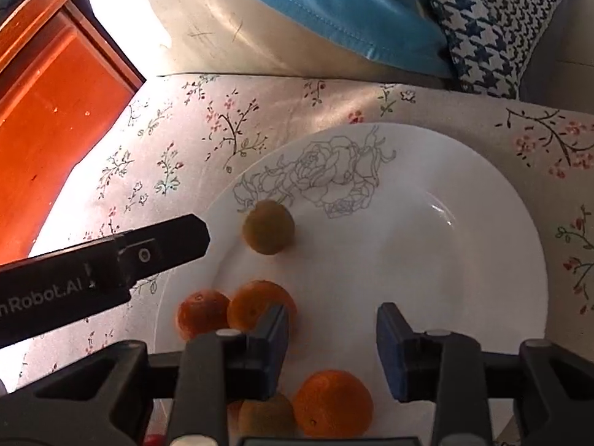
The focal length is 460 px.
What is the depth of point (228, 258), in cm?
25.7
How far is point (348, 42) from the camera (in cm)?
26.8
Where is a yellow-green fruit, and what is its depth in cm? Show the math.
Location: (268, 227)
Endpoints: (250, 210), (288, 248)
Span in pixels = √((288 - 250)² + (248 - 210)²) = 54 px
Real span ≈ 2.9 cm
Depth = focal length · real span / span in pixels = 460 · 2.9 / 54 = 24.7 cm
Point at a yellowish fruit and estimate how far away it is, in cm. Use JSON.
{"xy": [267, 416], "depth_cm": 17.5}
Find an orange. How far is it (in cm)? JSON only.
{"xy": [332, 404], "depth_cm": 16.3}
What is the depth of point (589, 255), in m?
0.177
